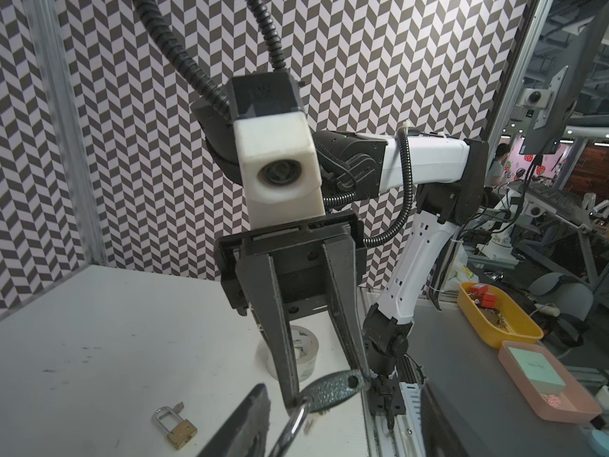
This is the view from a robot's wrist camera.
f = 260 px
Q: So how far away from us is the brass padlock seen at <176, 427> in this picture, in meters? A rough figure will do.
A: 0.39 m.
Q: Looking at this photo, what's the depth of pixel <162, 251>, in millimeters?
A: 817 mm.
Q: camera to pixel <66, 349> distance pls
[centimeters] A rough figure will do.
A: 52 cm.
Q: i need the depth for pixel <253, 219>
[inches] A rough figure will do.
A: 7 in.
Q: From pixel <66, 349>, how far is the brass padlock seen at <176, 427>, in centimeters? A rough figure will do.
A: 27 cm.
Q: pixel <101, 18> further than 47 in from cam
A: No.
